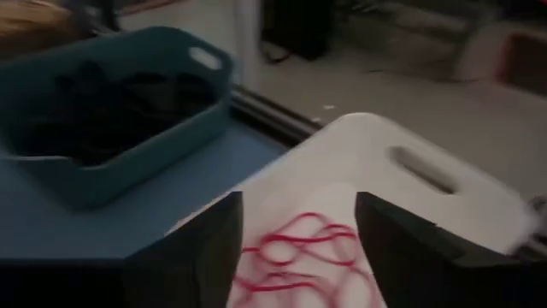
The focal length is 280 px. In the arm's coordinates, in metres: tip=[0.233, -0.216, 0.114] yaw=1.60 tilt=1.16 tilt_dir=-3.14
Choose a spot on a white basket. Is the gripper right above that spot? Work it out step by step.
White basket: pixel (409, 162)
Going straight down, the gripper lands at: (279, 305)
Error right in the picture ≈ 0.102 m
Error up in the picture ≈ 0.091 m
Picture right, in the arm's axes = (cos(yaw), sin(yaw)) = (cos(1.60), sin(1.60)) = (-0.029, 1.000)
Picture up, in the arm's axes = (-sin(yaw), cos(yaw)) = (-1.000, -0.029)
Move = error right * picture right + error up * picture up = 0.102 * (-0.029, 1.000) + 0.091 * (-1.000, -0.029) = (-0.094, 0.099) m
Target = tip + move = (0.233, -0.216) + (-0.094, 0.099) = (0.139, -0.117) m
Length of the move = sqrt((-0.094)^2 + 0.099^2) = 0.137 m
Lined up (within 0.02 m)? 0.137 >= 0.02, so no
